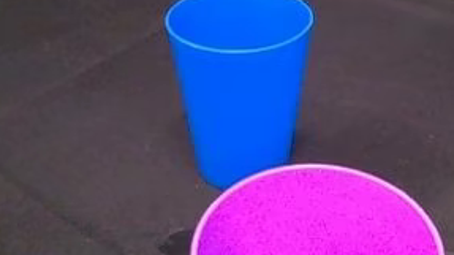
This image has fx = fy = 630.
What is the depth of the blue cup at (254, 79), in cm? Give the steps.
Actual size ≈ 5.5 cm
Edge pixels: (182, 95), (306, 69)
Size in pixels = sqrt((306 - 182)^2 + (95 - 69)^2) = 127 px
Distance = focal length * actual size / size in pixels = 630 * 5.5 / 127 = 27.3 cm
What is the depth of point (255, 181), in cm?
17.9
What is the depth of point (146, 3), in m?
0.468
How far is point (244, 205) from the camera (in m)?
0.180
